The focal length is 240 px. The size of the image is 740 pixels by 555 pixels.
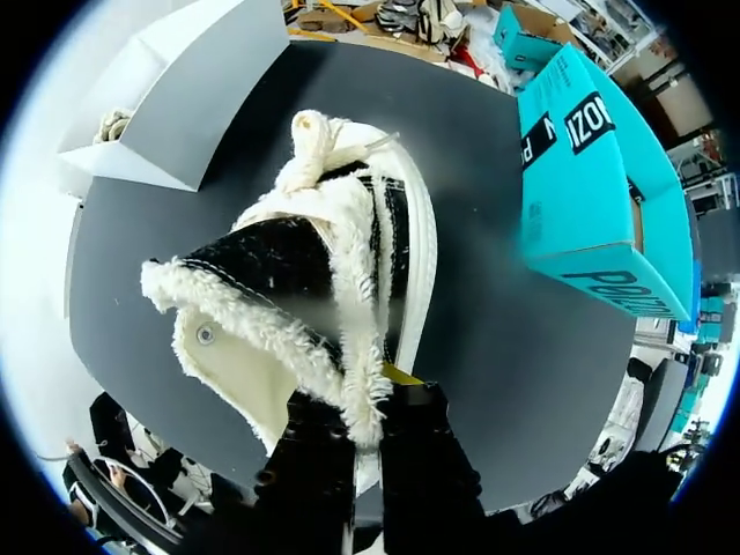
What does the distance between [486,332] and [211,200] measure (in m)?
0.347

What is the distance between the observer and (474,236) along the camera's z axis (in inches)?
9.72

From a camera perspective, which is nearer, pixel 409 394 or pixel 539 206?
pixel 409 394

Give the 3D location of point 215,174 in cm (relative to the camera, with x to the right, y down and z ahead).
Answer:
(-18.8, -12.1, 23.3)

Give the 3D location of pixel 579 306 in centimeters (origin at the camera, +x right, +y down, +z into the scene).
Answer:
(29.7, 4.7, 25.1)

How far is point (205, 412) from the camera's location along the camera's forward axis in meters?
0.216

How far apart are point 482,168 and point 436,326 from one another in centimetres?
19.4

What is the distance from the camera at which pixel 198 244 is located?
22.8cm

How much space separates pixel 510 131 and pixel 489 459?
0.460m

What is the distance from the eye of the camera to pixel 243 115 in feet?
0.784

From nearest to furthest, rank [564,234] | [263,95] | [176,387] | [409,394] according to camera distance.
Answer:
[409,394], [564,234], [176,387], [263,95]

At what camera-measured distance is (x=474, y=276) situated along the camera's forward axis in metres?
0.244

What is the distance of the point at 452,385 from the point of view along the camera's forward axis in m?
0.236

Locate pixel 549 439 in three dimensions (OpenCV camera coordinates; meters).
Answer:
(0.284, 0.264, 0.240)

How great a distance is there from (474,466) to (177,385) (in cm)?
40.8

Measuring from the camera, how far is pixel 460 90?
0.260 metres

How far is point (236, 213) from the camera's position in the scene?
233 mm

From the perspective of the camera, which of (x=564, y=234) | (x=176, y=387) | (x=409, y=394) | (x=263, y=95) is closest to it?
(x=409, y=394)

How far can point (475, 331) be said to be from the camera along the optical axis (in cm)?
24.1

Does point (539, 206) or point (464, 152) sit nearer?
point (539, 206)

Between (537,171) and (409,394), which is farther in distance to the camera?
(537,171)

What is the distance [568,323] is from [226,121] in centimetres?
52.5

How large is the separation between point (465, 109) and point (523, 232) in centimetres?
18.3
